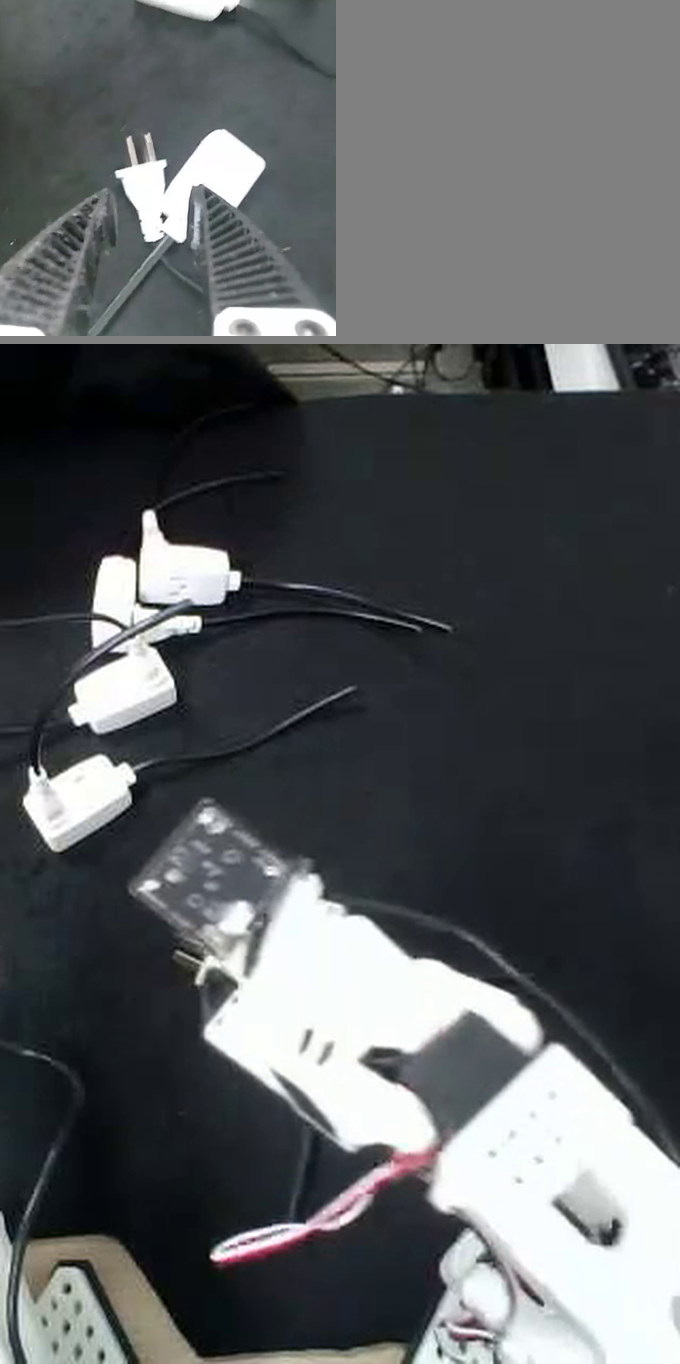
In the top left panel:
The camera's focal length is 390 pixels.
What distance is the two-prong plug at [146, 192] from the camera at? 20.1 cm
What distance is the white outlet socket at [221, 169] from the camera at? 20.8 cm
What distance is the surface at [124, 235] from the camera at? 19.7 cm
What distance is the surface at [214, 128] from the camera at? 21.6 cm
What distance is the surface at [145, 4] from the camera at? 22.1 cm
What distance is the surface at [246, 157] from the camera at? 21.2 cm
